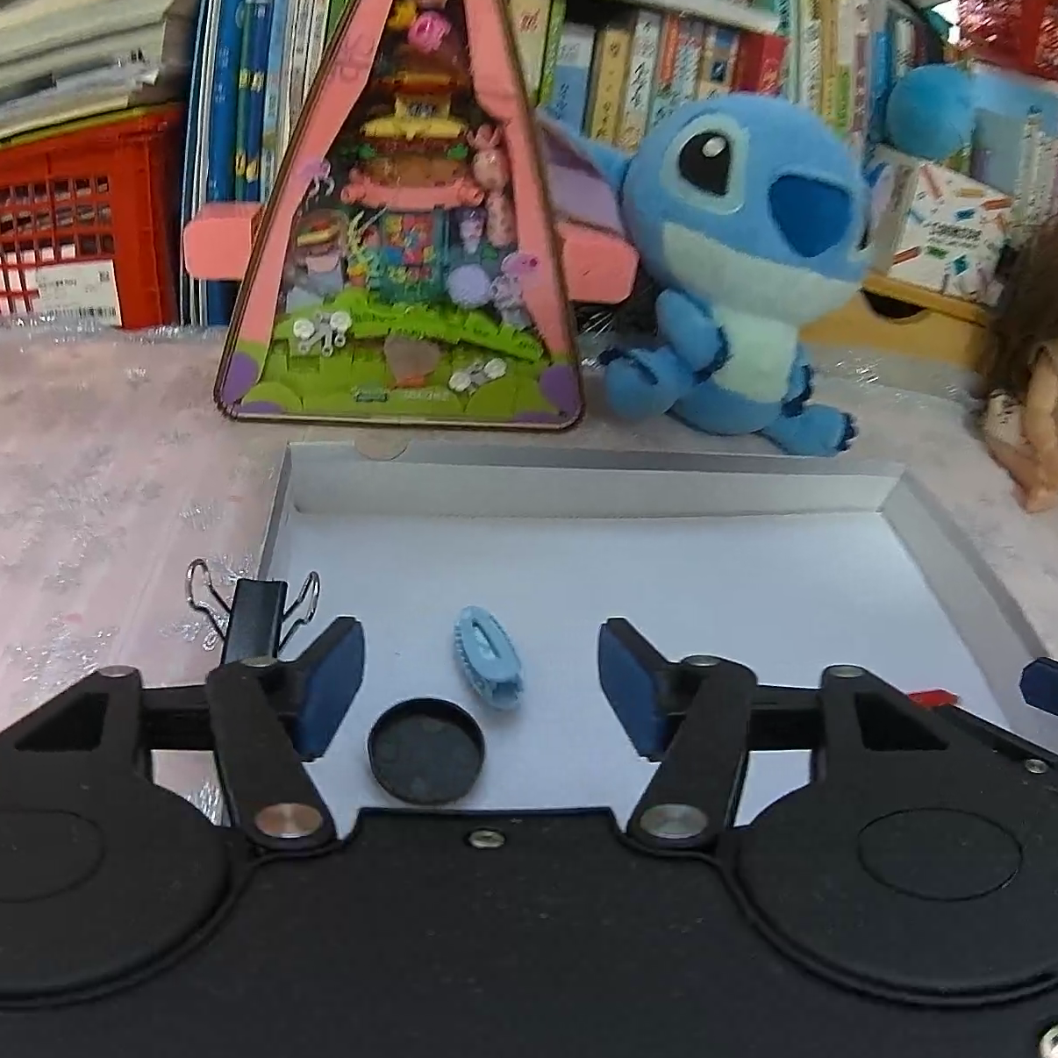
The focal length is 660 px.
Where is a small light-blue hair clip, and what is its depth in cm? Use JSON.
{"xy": [486, 658], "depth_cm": 20.1}
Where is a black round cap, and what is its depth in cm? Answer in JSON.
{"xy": [427, 747], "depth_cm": 17.7}
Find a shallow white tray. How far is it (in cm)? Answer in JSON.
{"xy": [579, 465], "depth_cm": 26.6}
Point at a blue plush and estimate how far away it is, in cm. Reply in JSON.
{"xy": [744, 261], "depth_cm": 28.4}
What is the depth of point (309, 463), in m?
0.25
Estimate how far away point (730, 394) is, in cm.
32.2
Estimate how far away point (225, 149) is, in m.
0.33
